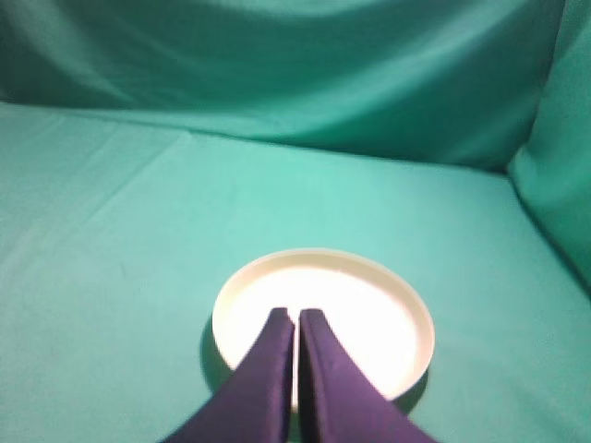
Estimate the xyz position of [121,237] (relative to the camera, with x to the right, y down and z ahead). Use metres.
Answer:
(-0.193, 0.036, 0.498)

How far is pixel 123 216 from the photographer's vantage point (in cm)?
53.5

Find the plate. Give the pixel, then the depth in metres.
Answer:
(369, 305), 0.425 metres

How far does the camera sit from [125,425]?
309 mm

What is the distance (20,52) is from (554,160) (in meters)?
0.868

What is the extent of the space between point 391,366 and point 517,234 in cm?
29.0

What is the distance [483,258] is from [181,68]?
1.824 feet

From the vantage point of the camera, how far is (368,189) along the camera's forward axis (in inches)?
25.08

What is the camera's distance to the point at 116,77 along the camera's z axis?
796mm

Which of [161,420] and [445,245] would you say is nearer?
[161,420]

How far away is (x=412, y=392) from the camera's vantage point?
0.350m

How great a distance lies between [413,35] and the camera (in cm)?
65.1

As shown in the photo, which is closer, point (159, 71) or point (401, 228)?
point (401, 228)

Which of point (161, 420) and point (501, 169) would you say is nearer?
point (161, 420)

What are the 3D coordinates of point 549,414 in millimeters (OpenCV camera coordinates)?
(188, 157, 340)

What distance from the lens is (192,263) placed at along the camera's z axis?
0.467 m

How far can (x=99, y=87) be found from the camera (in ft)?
2.662

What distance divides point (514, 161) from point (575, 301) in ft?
0.948
